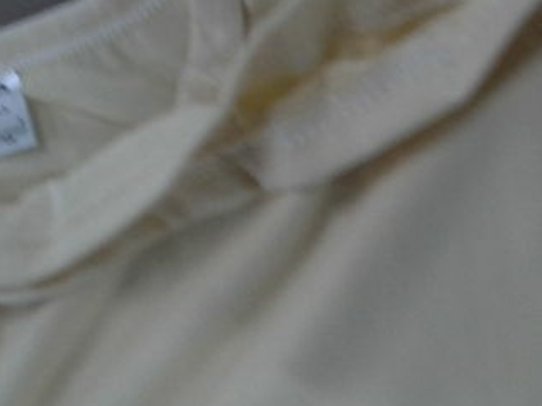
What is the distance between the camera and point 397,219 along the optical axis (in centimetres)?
24.3

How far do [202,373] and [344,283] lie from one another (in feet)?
0.194

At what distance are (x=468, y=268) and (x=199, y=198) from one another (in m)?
0.088

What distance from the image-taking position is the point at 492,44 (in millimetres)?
225

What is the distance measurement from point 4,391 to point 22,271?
0.047 metres

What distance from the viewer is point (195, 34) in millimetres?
251

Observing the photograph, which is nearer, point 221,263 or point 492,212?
point 492,212

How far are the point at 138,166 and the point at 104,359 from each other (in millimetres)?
70

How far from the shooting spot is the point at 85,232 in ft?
0.890

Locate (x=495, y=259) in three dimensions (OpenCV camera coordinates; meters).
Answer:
(0.066, 0.017, 0.237)

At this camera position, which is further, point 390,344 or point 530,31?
point 390,344

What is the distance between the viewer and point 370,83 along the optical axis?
0.778 ft

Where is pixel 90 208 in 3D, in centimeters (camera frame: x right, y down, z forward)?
(-6.3, 0.2, 26.9)

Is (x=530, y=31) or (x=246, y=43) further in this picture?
(x=246, y=43)

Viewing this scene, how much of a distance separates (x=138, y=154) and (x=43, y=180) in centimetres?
3.8

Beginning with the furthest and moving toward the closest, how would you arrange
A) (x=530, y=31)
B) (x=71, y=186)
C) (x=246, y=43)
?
(x=71, y=186)
(x=246, y=43)
(x=530, y=31)

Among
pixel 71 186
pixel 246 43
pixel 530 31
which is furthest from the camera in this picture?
pixel 71 186

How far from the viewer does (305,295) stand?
0.253 metres

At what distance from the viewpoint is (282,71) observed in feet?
0.799

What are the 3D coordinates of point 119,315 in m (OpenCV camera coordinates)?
(-0.053, 0.039, 0.272)

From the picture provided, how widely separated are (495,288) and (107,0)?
0.154 meters

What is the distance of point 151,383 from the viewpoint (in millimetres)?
273

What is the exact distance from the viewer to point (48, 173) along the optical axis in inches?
10.69
